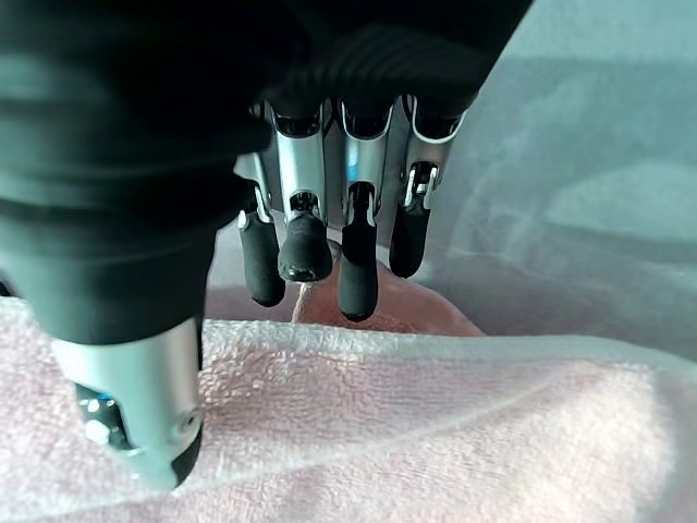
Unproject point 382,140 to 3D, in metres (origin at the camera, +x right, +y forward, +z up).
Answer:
(0.017, 0.113, 0.045)

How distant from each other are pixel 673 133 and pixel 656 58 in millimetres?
35

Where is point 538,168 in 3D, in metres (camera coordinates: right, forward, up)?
(0.098, 0.165, 0.052)

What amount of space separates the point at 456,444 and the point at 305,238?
0.10 metres

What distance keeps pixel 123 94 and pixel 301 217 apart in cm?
8.0

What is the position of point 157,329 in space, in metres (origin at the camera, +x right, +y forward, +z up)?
(-0.031, 0.062, -0.009)

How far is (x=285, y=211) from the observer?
12.6 centimetres

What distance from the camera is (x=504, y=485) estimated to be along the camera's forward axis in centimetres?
14.7

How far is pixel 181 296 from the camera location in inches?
2.44

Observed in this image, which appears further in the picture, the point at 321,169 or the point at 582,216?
the point at 582,216

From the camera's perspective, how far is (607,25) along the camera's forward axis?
13.8 cm

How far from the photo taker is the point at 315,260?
117 millimetres

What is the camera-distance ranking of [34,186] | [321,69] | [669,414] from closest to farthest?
[34,186] < [321,69] < [669,414]

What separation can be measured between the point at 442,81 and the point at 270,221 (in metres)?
0.07

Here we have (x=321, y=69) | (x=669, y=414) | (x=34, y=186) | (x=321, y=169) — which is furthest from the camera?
(x=669, y=414)

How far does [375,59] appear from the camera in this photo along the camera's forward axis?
0.221ft

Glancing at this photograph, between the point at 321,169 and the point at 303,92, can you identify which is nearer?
the point at 303,92

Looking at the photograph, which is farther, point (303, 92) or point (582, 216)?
point (582, 216)

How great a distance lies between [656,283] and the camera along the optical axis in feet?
0.56

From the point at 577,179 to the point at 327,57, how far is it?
15.5cm

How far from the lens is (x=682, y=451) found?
15.5 centimetres

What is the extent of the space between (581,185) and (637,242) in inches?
1.57

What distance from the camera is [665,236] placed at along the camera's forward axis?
6.50 inches
